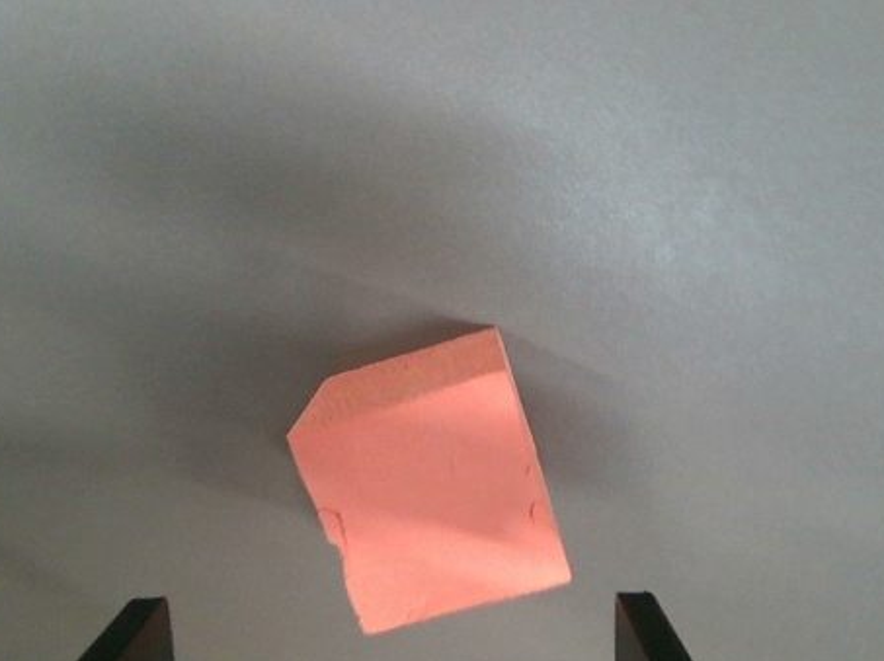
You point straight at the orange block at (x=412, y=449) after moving 2 mm right and 28 mm up.
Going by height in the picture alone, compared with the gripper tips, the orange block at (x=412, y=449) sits higher.
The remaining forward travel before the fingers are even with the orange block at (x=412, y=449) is 38 mm.
